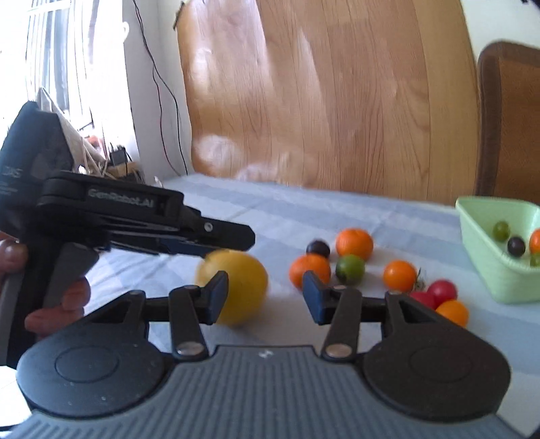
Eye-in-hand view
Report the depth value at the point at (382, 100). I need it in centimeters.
37.5 centimeters.
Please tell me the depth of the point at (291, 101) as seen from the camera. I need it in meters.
0.495 meters.
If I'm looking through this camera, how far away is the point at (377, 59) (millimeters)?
343 millimeters.
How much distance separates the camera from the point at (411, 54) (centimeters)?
29.8 centimeters.
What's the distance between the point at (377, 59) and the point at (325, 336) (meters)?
0.432 meters.
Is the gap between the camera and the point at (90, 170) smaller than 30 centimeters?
No.
